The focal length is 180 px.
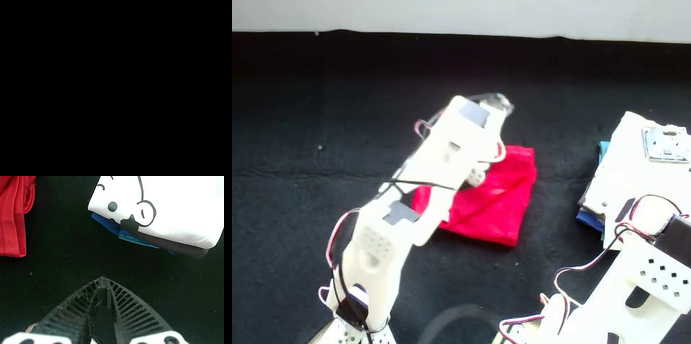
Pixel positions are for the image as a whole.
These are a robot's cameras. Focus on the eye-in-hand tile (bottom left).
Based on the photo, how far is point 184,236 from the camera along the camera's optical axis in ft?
0.671

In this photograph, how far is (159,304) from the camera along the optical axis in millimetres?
299

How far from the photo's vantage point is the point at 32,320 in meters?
0.273

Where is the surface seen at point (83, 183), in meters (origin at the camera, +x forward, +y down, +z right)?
(0.255, -0.108, -0.040)

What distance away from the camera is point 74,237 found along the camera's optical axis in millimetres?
264

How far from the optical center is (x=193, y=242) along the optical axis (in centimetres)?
20.9

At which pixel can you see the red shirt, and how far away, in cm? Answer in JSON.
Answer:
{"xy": [4, 204], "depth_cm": 22.1}

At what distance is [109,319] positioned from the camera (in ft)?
0.931

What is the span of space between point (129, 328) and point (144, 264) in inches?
8.00

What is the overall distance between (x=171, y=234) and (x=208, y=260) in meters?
0.134

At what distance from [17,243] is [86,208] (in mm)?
102

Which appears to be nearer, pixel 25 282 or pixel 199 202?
pixel 199 202

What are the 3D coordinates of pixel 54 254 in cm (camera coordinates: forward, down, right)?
(26.4, -0.8, -8.2)

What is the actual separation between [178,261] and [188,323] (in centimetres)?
10.7

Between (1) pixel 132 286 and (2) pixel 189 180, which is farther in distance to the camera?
(1) pixel 132 286

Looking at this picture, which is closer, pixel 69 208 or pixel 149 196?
pixel 149 196

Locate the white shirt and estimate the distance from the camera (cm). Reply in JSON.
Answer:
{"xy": [166, 196], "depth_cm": 19.9}

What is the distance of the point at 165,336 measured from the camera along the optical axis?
7.7 centimetres

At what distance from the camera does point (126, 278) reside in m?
0.284
